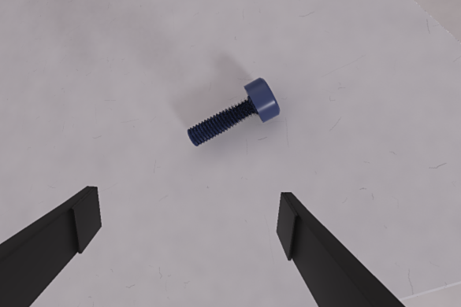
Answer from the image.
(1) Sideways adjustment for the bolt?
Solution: Right 1.4 inches
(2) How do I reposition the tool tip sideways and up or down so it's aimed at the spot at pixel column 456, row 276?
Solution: Right 6.7 inches, down 2.4 inches
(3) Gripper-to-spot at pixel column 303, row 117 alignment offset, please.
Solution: Right 3.8 inches, up 1.2 inches
